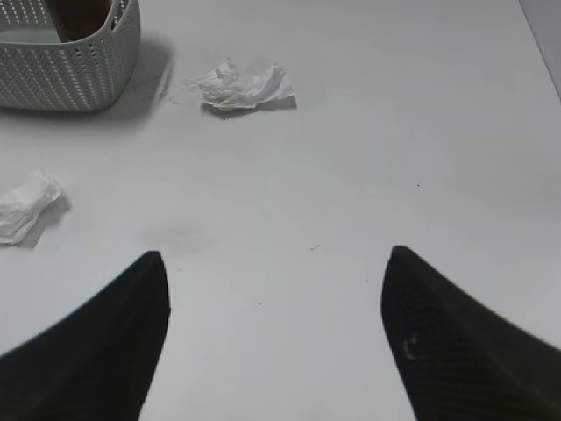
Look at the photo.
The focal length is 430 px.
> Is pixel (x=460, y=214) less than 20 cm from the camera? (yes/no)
No.
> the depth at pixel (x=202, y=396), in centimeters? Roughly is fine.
Somewhere near 29 cm.
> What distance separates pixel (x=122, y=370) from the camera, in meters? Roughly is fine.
The depth is 0.09 m.
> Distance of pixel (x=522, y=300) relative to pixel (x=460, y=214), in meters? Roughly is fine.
~0.08 m
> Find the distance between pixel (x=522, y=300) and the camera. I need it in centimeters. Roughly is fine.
The camera is 33 cm from pixel (x=522, y=300).
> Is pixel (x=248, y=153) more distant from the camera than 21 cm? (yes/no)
Yes.
